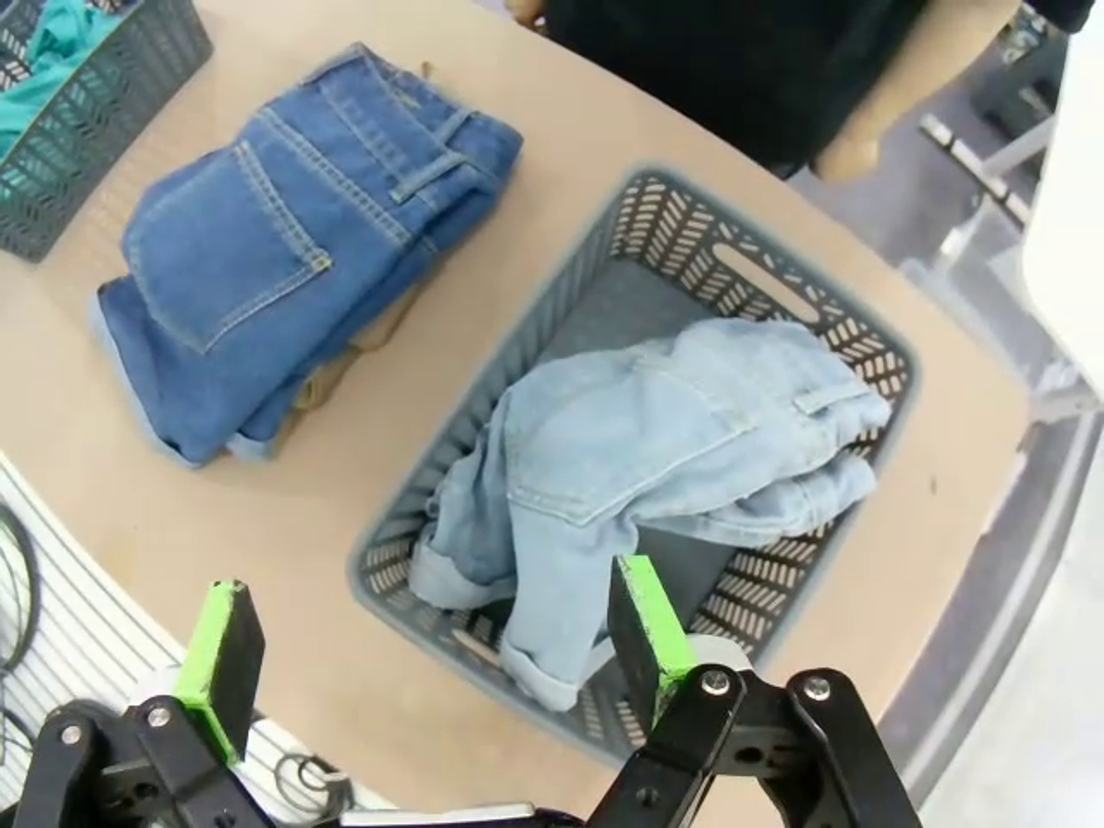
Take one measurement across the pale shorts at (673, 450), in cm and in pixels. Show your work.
True size ≈ 28.6 cm
Opposite edges: (450, 610), (824, 343)
Apparent size = √((824 - 450)² + (610 - 343)²) = 460 px
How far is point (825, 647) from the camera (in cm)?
43.8
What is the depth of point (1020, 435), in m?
0.47
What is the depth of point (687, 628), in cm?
43.0
